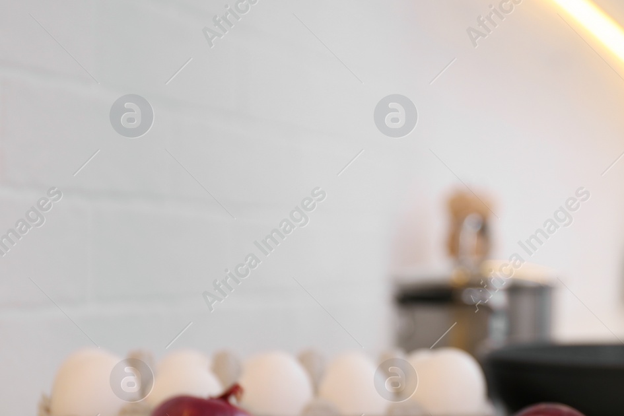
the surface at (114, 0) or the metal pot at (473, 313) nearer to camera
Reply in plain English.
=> The surface at (114, 0).
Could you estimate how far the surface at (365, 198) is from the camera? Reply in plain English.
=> Approximately 1.44 meters.
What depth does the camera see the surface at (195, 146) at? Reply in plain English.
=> Somewhere near 1.14 meters.
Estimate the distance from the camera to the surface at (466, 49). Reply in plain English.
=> Maybe 1.68 meters.
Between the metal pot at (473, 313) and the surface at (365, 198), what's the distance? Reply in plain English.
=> My estimate is 0.19 meters.
